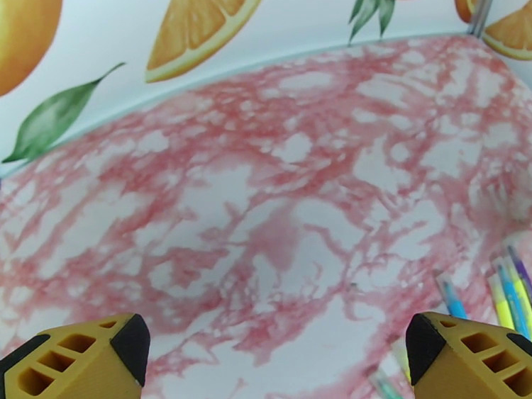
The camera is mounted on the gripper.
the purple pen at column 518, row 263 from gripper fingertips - 36 cm
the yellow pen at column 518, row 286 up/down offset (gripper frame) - 13 cm down
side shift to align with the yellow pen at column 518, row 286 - 28 cm right
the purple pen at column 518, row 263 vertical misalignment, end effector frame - 12 cm down
